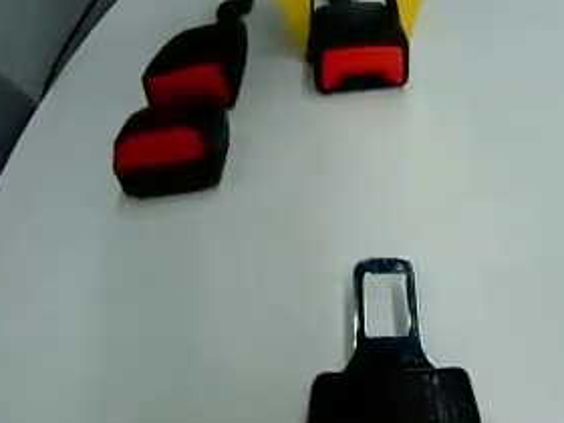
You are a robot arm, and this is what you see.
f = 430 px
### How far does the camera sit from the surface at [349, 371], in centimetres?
Looks like 12.3cm.

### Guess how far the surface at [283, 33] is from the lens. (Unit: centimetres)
Its depth is about 29.3cm.

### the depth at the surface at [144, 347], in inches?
Roughly 6.1in.

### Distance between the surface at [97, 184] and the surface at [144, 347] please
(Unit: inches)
Looks like 4.2in.

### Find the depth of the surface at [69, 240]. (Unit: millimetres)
Roughly 199mm from the viewpoint.

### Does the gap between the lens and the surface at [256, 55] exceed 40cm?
no

